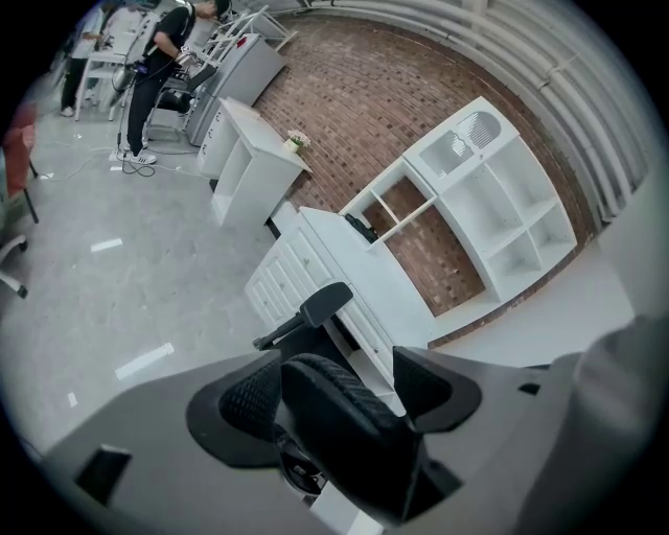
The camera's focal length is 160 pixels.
Query: What margin of depth does the point at [349, 348] have over the point at [375, 272]? Use a full sentence.
Result: The extra depth of the point at [349, 348] over the point at [375, 272] is 586 millimetres.
Query: Which is at less depth: the point at [410, 269] or the point at [418, 148]? Use a full sentence.
Result: Of the two, the point at [410, 269] and the point at [418, 148], the one nearest the camera is the point at [418, 148].
Query: how far away is the point at [289, 161] from the camera in this shot
Use a full sentence.
Result: The point at [289, 161] lies at roughly 1001 millimetres from the camera.
Query: The point at [299, 144] or the point at [445, 229], farther from camera? Use a full sentence.
Result: Between the point at [299, 144] and the point at [445, 229], the object deeper in the scene is the point at [299, 144].
Query: How far from the point at [349, 348] is the point at [418, 148]? Reply in plain English.
Result: Straight-line distance, the point at [418, 148] to the point at [349, 348]: 1613 millimetres.
Query: How far is the point at [445, 229] away from the point at [410, 269]? Use a full sentence.
Result: From the point at [445, 229] to the point at [410, 269] it is 376 millimetres.
